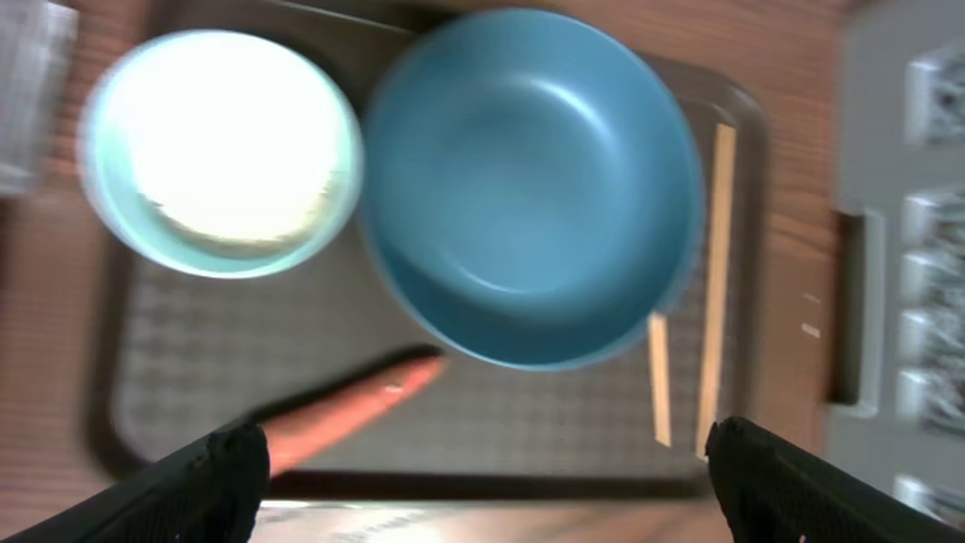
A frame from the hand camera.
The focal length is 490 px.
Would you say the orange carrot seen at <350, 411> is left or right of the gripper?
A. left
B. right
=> A
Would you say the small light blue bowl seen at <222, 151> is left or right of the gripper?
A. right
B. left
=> B
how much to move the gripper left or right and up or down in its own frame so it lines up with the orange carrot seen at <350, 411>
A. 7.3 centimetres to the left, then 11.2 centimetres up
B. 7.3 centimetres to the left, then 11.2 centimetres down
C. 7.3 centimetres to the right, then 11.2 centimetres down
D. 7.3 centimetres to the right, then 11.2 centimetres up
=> B
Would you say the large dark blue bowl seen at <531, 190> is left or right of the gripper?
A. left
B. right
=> B
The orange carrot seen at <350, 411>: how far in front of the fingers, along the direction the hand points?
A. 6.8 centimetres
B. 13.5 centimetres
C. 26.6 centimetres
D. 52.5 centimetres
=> B
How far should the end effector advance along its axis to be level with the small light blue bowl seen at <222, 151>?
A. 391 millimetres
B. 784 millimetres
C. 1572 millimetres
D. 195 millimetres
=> D
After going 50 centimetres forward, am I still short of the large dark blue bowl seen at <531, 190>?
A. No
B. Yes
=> A
